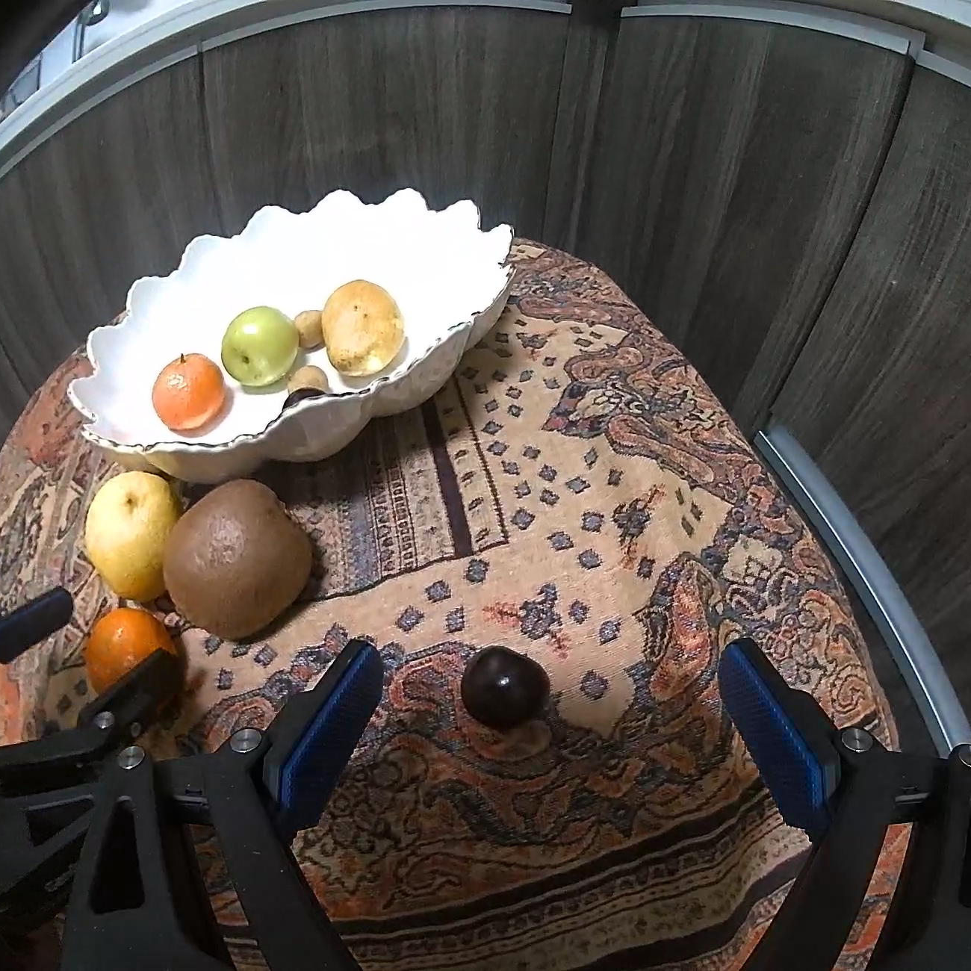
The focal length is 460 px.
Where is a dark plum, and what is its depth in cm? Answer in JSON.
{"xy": [503, 688], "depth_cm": 14.1}
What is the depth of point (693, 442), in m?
0.241
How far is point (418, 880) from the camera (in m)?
0.114
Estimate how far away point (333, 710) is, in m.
0.080
